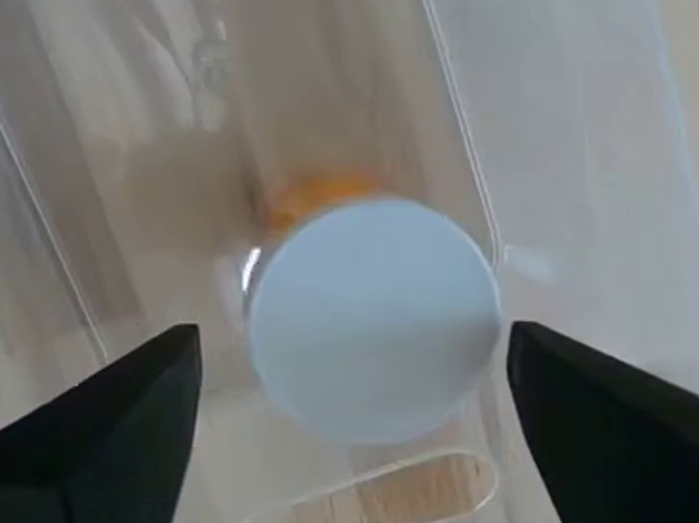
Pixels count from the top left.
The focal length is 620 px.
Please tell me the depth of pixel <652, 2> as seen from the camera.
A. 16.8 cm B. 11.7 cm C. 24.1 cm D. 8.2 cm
A. 16.8 cm
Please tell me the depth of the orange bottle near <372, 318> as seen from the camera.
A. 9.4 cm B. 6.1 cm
A. 9.4 cm
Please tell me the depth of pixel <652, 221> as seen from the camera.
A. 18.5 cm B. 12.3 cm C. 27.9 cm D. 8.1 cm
A. 18.5 cm
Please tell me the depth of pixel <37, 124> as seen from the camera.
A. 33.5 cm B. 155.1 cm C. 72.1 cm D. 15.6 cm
D. 15.6 cm
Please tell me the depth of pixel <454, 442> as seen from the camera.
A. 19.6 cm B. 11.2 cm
A. 19.6 cm
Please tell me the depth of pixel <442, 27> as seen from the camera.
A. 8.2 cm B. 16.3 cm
B. 16.3 cm
